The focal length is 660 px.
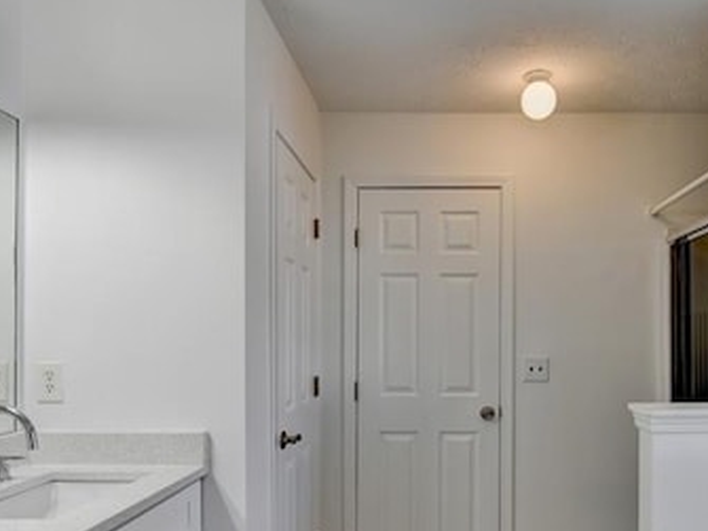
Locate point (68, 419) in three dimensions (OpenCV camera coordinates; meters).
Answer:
(-0.83, 0.46, 2.03)

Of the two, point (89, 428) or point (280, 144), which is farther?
point (280, 144)

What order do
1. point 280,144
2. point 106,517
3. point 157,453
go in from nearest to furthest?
point 106,517, point 157,453, point 280,144

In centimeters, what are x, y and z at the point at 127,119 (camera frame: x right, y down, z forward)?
(-66, -42, 210)

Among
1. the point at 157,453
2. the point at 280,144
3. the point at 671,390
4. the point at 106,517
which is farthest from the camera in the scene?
the point at 671,390

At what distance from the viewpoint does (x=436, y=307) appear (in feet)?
10.4

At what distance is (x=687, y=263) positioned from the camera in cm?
284

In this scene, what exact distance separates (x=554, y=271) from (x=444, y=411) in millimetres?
860

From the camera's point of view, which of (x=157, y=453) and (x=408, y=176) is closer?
(x=157, y=453)

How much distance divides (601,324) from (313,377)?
139cm

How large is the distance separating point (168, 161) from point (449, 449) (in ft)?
6.10

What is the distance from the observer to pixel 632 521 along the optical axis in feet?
9.63

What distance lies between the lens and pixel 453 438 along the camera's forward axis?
3098mm

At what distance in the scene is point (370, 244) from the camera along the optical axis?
3.23 metres

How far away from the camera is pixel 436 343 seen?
124 inches

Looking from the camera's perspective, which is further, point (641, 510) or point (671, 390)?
point (671, 390)

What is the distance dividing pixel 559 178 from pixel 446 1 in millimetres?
1263

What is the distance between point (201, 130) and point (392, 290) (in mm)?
1398

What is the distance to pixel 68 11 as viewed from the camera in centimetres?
217

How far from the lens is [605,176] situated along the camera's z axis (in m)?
3.13

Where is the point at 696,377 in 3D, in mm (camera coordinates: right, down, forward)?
(1482, 482, 2675)

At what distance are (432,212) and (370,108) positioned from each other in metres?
0.56

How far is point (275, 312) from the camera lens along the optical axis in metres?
2.31
